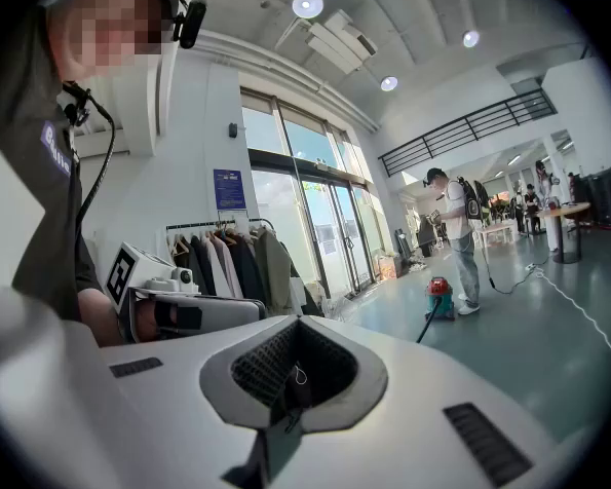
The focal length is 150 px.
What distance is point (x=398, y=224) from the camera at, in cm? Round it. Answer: 450 cm
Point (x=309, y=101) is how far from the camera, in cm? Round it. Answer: 293 cm
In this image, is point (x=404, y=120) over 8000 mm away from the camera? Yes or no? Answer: No
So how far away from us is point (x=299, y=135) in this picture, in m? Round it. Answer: 2.91 m
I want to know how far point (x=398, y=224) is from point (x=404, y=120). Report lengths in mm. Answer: 3568 mm
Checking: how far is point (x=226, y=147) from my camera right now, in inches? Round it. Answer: 58 in
